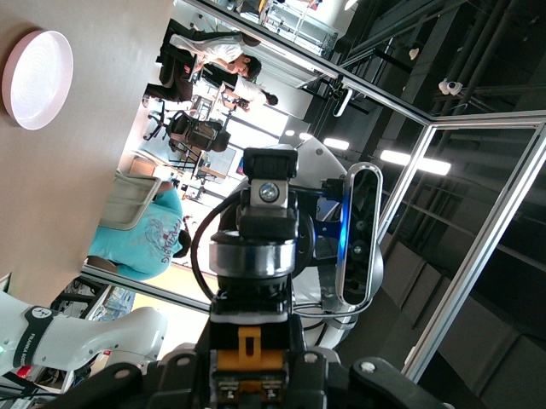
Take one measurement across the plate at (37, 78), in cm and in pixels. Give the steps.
Actual size ~ 17.5 cm
Edge pixels: (21, 125), (52, 31)
Size in pixels = sqrt((52 - 21)**2 + (125 - 31)**2) = 99 px
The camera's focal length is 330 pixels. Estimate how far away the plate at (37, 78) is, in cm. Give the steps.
Distance from the camera = focal length * actual size / size in pixels = 330 * 17.5 / 99 = 58.3 cm
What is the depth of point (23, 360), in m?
0.682
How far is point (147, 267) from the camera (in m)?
1.579
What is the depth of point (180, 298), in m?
1.458
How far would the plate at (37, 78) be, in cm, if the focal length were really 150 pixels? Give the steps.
Distance from the camera = focal length * actual size / size in pixels = 150 * 17.5 / 99 = 26.5 cm
